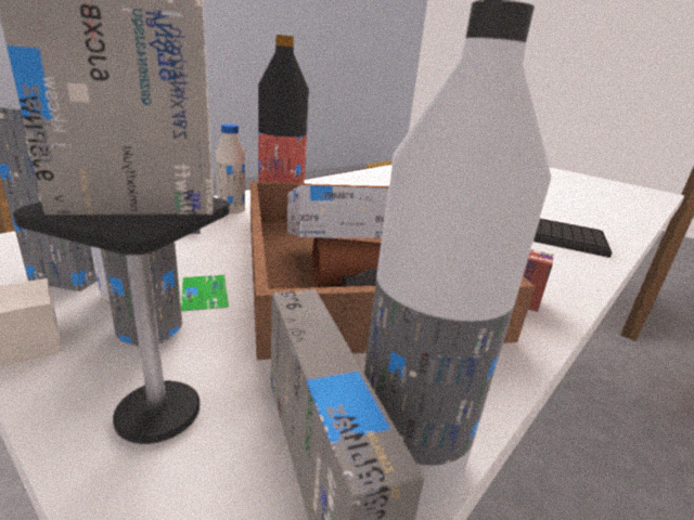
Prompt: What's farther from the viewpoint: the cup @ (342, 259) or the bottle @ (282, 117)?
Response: The bottle.

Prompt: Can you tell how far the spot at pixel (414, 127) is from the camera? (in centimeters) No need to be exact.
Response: 23 cm.

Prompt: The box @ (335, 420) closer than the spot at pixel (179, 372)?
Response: Yes.

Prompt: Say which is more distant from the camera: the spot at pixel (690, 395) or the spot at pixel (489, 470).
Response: The spot at pixel (690, 395).

